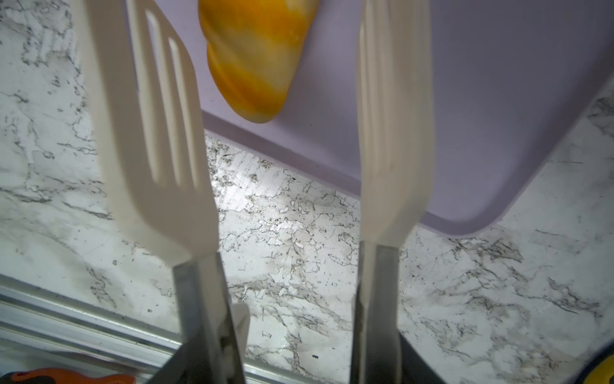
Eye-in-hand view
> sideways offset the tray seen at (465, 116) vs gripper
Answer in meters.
Close to 0.111 m to the right.
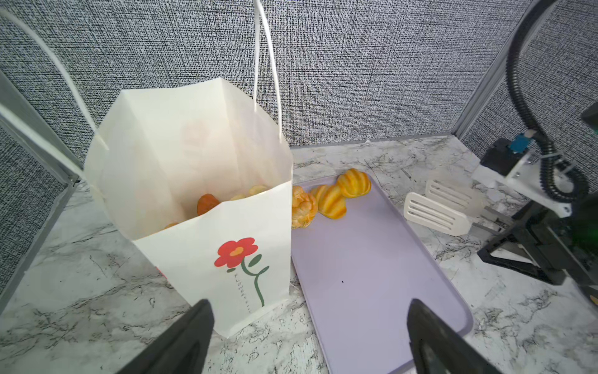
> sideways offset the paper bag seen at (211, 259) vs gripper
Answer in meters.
Close to 0.076 m to the left.
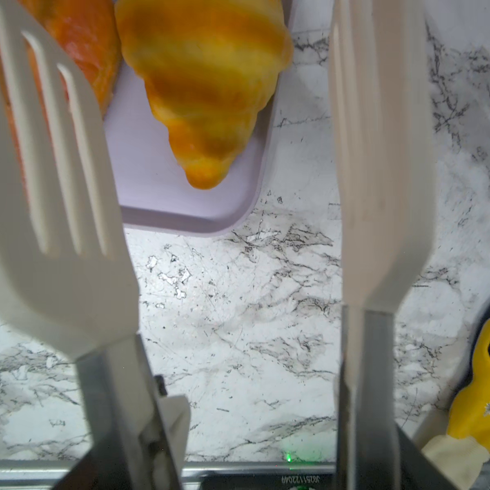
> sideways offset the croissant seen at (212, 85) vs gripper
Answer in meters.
Close to 0.022 m to the left.
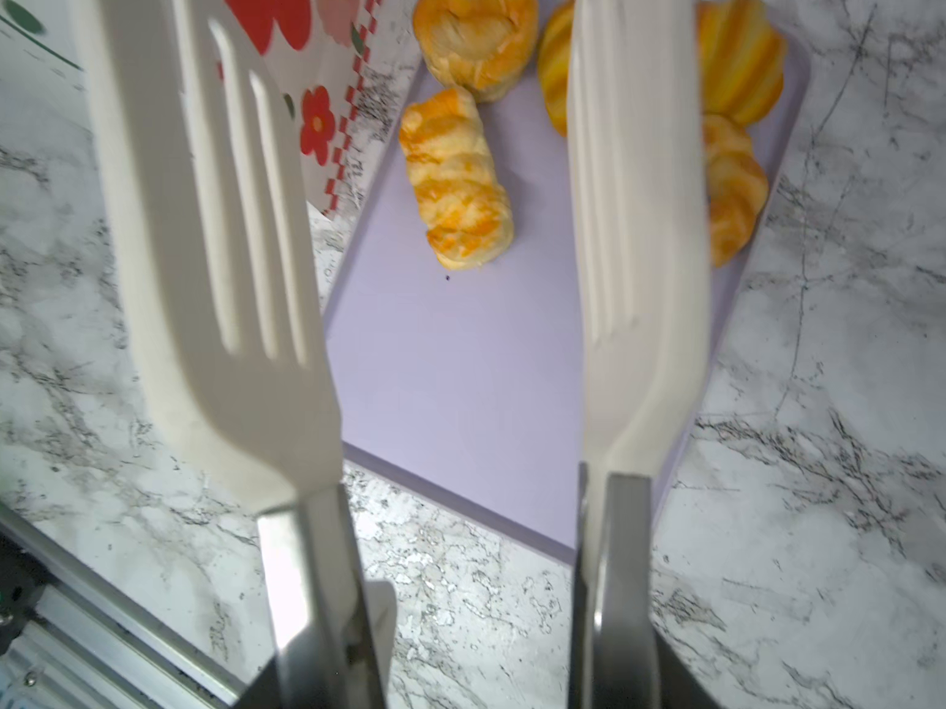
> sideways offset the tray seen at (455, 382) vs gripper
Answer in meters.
Close to 0.020 m to the left.
